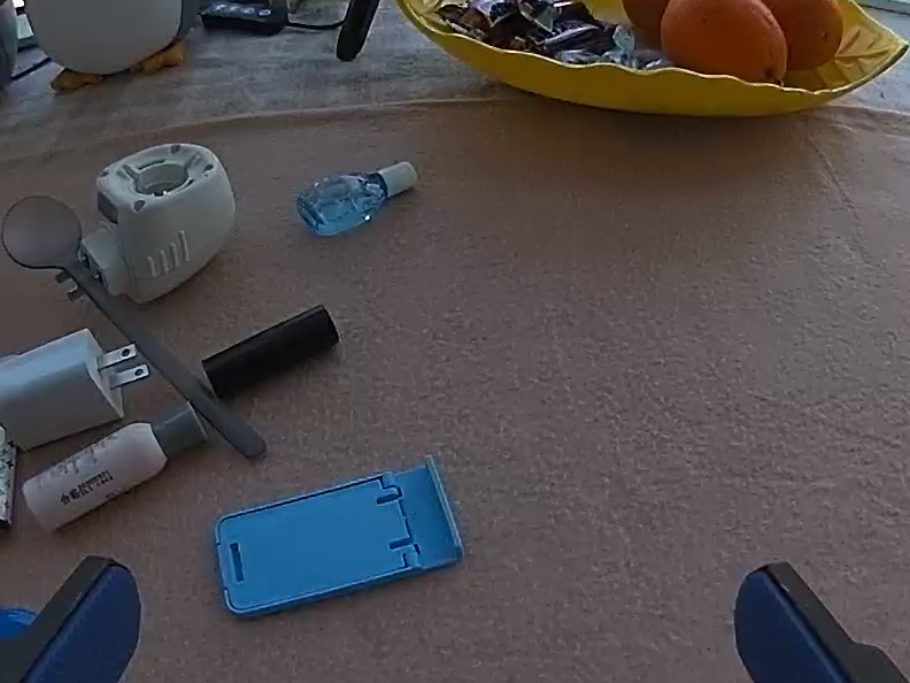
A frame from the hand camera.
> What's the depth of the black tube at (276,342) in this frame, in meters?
Approximately 0.260 m.
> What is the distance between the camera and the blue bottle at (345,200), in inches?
Approximately 12.1 in.
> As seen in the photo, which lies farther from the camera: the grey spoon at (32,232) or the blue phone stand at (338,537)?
The grey spoon.
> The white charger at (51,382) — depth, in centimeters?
Approximately 23.2 cm.
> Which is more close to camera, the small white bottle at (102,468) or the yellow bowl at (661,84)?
The small white bottle.
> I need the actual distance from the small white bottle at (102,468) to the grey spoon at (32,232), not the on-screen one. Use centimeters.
Approximately 12.1 cm.
